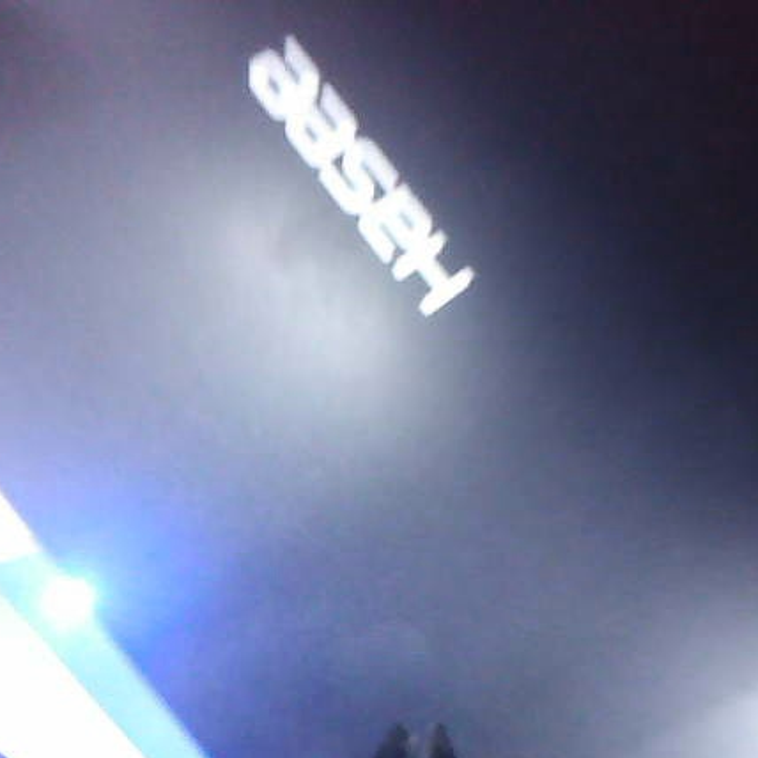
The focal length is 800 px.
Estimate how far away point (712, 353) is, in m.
0.195
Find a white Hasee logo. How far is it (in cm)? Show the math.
Location: (360, 177)
Edges: (262, 52), (454, 300)
Size in the image = √((454 − 262)² + (300 − 52)²) = 314 px
True size ≈ 7.9 cm
Depth = focal length × true size / size in the image = 800 × 7.9 / 314 = 20.1 cm
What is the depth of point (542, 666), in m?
0.212
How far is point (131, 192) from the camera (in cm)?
21.3
